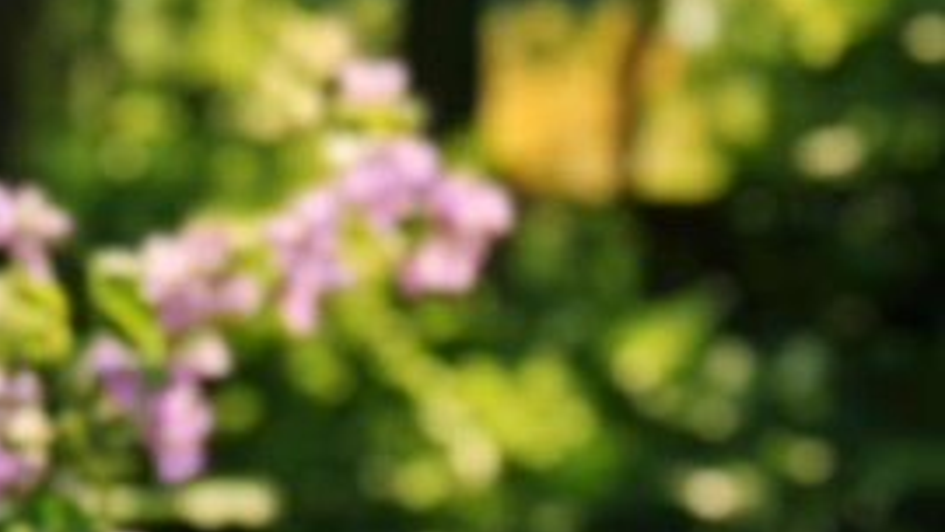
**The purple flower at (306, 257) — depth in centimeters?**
The range from the camera to the purple flower at (306, 257) is 102.0 centimetres.

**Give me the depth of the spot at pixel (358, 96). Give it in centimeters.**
Measured from the camera, the spot at pixel (358, 96) is 104.0 centimetres away.

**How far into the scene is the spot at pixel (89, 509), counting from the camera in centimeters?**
As far as I can tell, the spot at pixel (89, 509) is 98.0 centimetres from the camera.

